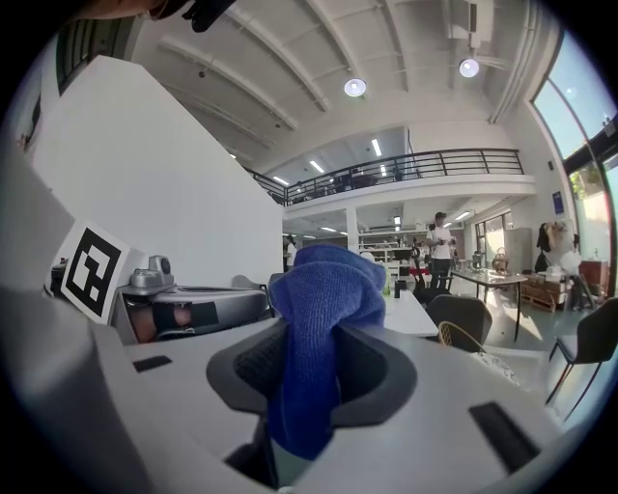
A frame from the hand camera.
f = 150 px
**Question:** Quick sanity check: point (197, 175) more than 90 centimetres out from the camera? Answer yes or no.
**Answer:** yes

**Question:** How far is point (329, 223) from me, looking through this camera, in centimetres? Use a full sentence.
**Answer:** In this image, the depth of point (329, 223) is roughly 645.0 centimetres.

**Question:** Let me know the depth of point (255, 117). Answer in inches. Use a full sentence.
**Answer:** In this image, the depth of point (255, 117) is roughly 167.0 inches.

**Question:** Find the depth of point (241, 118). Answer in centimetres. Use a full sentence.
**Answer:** Point (241, 118) lies at roughly 419.1 centimetres from the camera.

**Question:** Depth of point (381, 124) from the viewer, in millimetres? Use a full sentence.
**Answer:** The distance from the camera to point (381, 124) is 3424 millimetres.

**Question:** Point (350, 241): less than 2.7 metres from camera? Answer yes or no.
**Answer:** no

